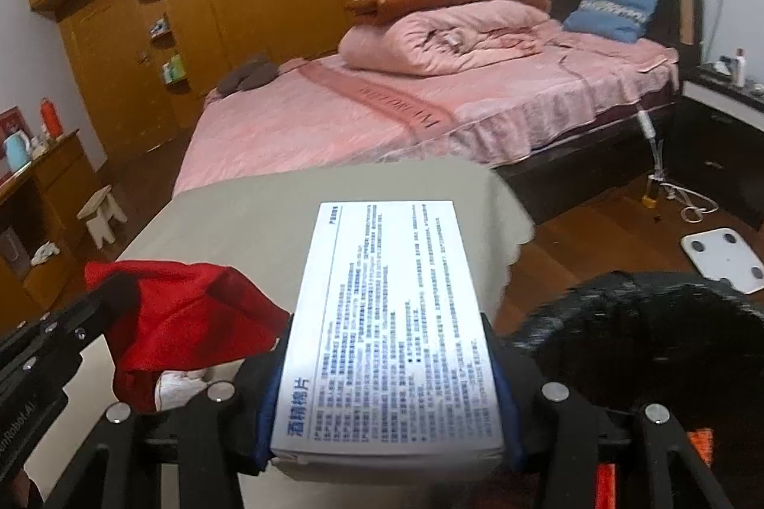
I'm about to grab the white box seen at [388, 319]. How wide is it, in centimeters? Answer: It measures about 5.4 cm.
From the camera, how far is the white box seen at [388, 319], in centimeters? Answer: It's roughly 10.0 cm from the lens.
